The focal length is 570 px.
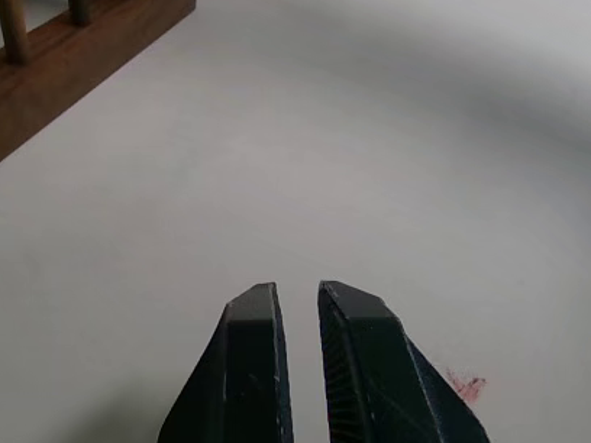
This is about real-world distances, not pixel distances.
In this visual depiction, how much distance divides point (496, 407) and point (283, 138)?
124mm

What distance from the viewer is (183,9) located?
0.287 meters

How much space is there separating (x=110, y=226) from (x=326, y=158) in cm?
8.4

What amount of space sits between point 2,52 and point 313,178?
122mm

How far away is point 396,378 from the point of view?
0.070 m

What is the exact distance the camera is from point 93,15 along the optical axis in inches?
9.20

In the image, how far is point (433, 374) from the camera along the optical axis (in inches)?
2.87

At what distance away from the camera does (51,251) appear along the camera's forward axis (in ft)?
0.541

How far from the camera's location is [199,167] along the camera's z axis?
0.204 metres

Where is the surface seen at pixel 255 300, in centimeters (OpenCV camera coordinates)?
(-0.6, 1.3, 9.0)

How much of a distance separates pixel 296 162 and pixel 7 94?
0.337 feet

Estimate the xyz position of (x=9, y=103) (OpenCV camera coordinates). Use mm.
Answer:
(-97, -40, 188)

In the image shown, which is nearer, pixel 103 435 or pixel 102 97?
pixel 103 435

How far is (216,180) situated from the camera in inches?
7.86

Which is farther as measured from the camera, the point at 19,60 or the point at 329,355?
the point at 19,60

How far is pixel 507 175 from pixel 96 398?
0.171 meters

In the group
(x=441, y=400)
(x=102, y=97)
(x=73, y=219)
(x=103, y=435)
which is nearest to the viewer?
(x=441, y=400)

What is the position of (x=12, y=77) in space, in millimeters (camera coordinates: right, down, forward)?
(-99, -51, 194)

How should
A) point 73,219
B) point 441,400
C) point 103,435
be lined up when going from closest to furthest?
point 441,400 → point 103,435 → point 73,219

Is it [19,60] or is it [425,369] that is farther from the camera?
[19,60]

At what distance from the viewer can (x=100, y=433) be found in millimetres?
123

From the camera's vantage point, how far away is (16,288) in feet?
0.501
